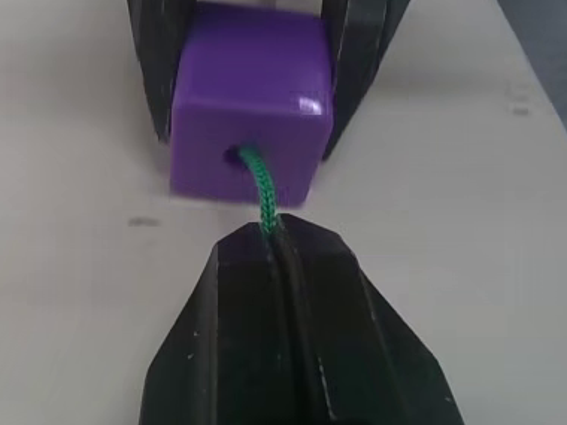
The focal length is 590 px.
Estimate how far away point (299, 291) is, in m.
0.070
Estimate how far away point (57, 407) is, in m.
0.098
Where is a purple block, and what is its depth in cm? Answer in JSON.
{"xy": [252, 85], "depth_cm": 10.7}
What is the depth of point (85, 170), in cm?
12.6
